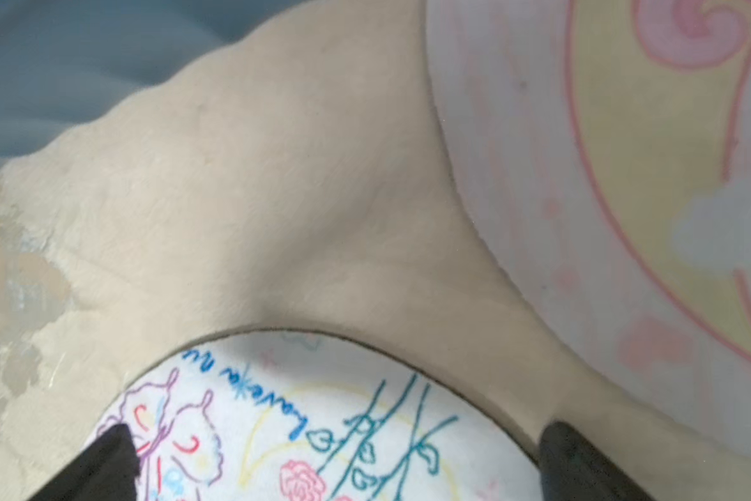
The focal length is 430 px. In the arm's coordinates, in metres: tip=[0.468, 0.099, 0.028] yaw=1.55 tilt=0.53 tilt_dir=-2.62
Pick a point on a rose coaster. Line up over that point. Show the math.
Rose coaster: at (326, 478)
Spot straight below the gripper: (356, 424)
Error right in the image ~ -0.009 m
Error up in the image ~ -0.015 m
Image right, in the arm's axes = (cos(yaw), sin(yaw)) = (cos(1.55), sin(1.55)) = (0.021, 1.000)
Image up, in the arm's axes = (-sin(yaw), cos(yaw)) = (-1.000, 0.021)
Move = error right * image right + error up * image up = -0.009 * (0.021, 1.000) + (-0.015) * (-1.000, 0.021) = (0.015, -0.009) m
Goal = tip + move = (0.468, 0.099) + (0.015, -0.009) = (0.483, 0.090) m
Length of the move = sqrt(0.015**2 + (-0.009)**2) = 0.017 m
Already lined up (within 0.02 m)? 0.017 < 0.02, so yes
